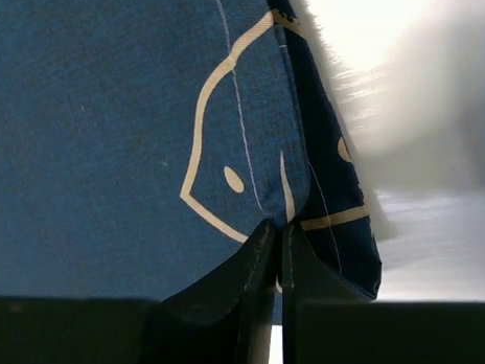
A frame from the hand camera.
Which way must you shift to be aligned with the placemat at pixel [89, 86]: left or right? left
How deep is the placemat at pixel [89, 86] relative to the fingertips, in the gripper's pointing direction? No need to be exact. about 0.06 meters
